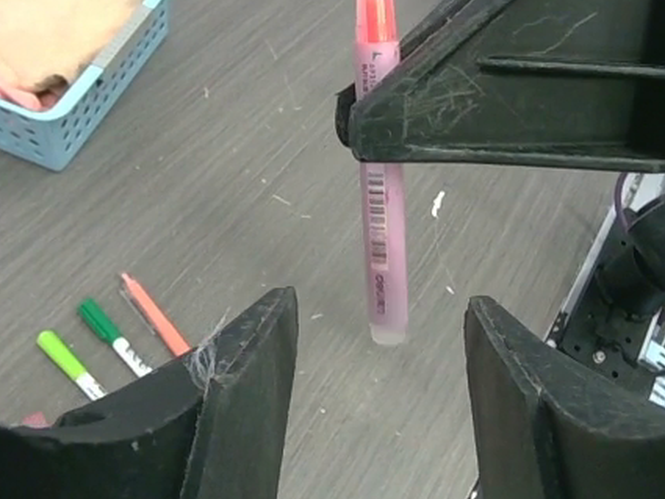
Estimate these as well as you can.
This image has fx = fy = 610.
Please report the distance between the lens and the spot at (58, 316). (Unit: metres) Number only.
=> 0.468
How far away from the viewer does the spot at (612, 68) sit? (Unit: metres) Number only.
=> 0.136
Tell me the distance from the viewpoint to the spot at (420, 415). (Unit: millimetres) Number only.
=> 486
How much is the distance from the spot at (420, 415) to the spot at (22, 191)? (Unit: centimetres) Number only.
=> 36.5
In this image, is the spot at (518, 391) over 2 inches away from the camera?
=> Yes.
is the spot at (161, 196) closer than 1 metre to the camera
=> Yes.
